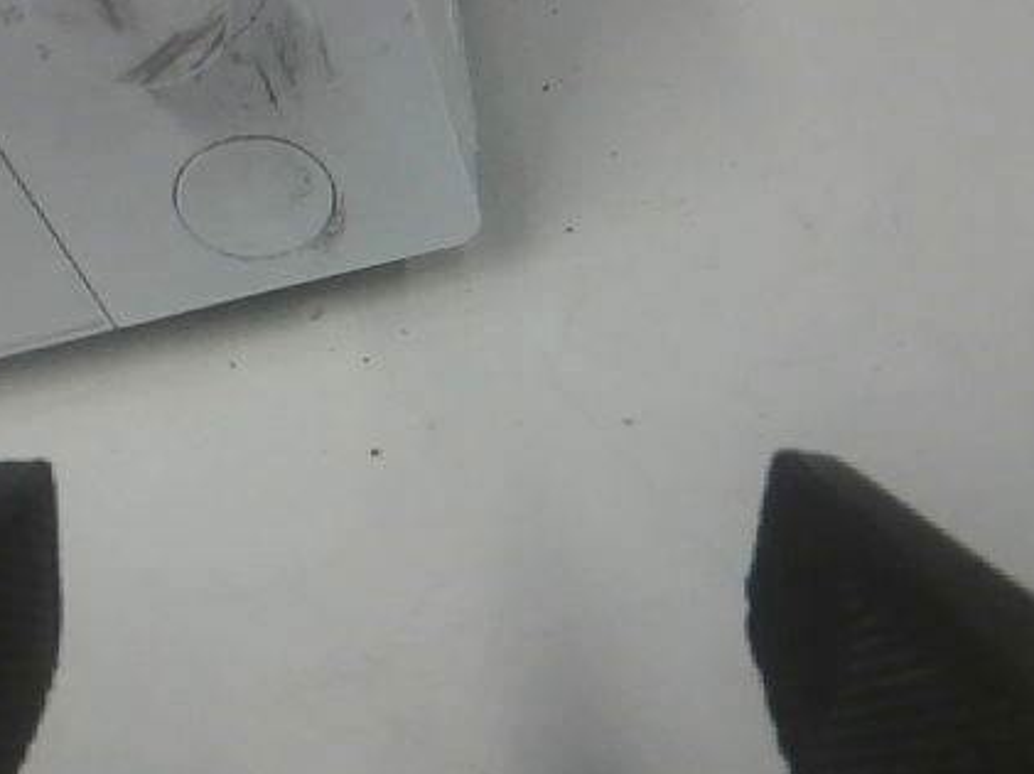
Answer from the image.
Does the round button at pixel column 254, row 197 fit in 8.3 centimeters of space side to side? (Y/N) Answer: Y.
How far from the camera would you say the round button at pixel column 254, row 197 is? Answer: 27.1 centimeters.
